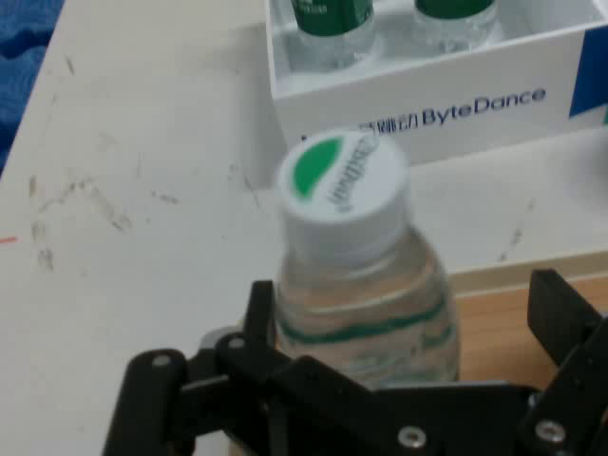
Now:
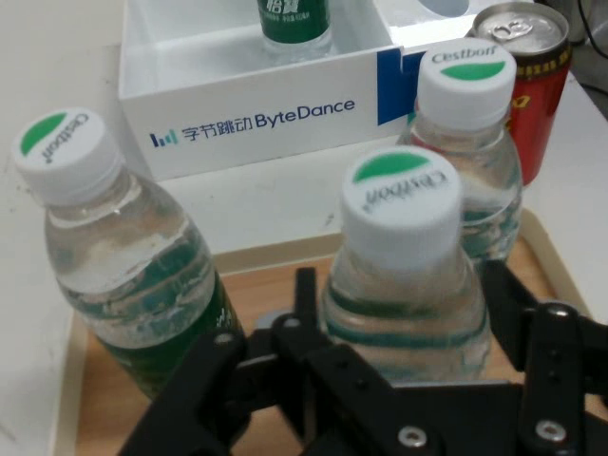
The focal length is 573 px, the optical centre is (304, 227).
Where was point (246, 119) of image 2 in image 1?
[412, 115]
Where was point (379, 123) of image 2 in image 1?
[571, 115]
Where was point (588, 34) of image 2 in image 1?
out of view
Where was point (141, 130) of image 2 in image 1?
[292, 133]
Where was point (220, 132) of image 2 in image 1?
[380, 131]
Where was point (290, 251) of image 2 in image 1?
[479, 279]
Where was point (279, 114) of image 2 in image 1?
[452, 108]
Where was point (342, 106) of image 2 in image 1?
[530, 96]
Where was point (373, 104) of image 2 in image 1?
[569, 93]
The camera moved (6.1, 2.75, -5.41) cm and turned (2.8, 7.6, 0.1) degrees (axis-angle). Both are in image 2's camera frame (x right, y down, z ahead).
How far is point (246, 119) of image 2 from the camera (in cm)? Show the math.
Same point in image 1: (412, 115)
Lens distortion: small
Corrected for the turn = (412, 115) rotated by (-2.8, -7.6, -0.1) degrees = (334, 145)
Disparity in x = 334 - 246 = 88 px
Pixels from centre = 334 - 304 = 30 px
Depth = (focal length · move right - pixels from centre · move ahead) / disparity = (573 · 6.1 - 30 · (-5.41)) / 88 = (3495.3 - (-162.3)) / 88 = 3657.6 / 88 = 41.6 cm
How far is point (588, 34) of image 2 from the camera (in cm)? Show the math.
Same point in image 1: out of view, so can't triangulate
Depth by eye ≈ 130.4 cm
